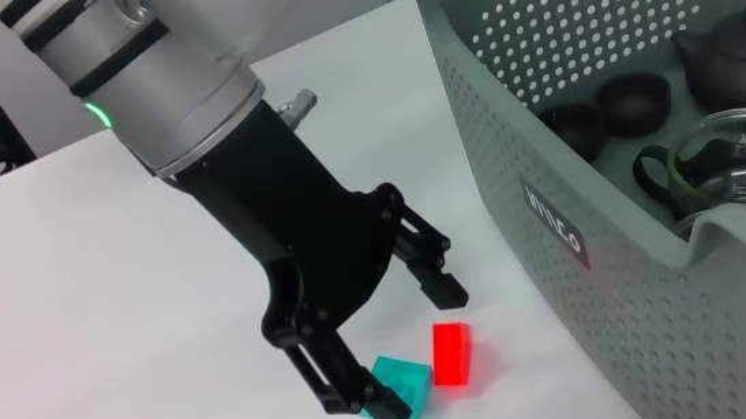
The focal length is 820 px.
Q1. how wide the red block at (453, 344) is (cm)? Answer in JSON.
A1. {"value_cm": 1.8}

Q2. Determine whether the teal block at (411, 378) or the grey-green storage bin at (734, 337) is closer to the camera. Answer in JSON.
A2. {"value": "grey-green storage bin"}

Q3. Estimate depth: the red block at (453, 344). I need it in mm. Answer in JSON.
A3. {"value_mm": 414}

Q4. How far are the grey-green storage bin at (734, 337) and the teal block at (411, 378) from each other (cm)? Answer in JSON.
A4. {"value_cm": 20.2}

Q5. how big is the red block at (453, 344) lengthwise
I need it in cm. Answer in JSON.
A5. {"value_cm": 3.0}

